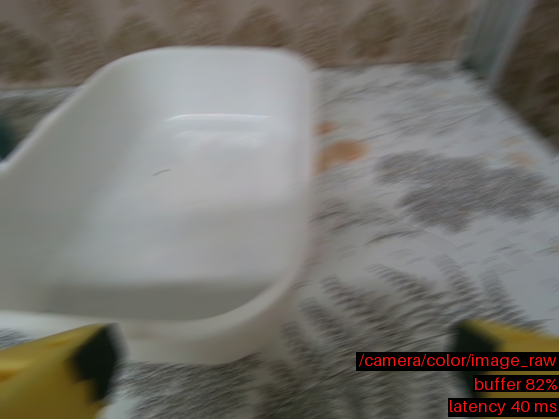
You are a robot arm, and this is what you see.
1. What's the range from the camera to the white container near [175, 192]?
25.3 centimetres from the camera.
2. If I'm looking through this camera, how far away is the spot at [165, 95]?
29.6 centimetres, roughly.
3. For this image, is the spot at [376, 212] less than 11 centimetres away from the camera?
no
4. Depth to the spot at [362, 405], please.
15.5 centimetres, roughly.
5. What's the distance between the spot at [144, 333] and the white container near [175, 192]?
That's roughly 15.3 centimetres.
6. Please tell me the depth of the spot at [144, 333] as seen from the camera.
The depth is 11.3 centimetres.
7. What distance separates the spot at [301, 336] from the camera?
Somewhere near 17.9 centimetres.
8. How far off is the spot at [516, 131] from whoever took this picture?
The camera is 30.9 centimetres from the spot at [516, 131].
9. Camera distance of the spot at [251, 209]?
23.9 centimetres from the camera.
